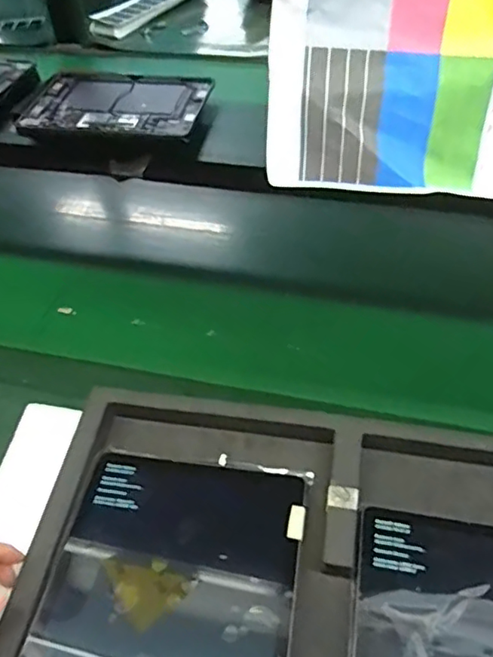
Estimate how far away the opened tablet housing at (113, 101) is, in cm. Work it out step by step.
Endpoints: (16, 111), (199, 116)
True size ≈ 27.8 cm
Apparent size = √((199 - 16)² + (116 - 111)²) = 183 px
Focal length ≈ 580 px
Depth = focal length · true size / apparent size = 580 · 27.8 / 183 = 88.1 cm
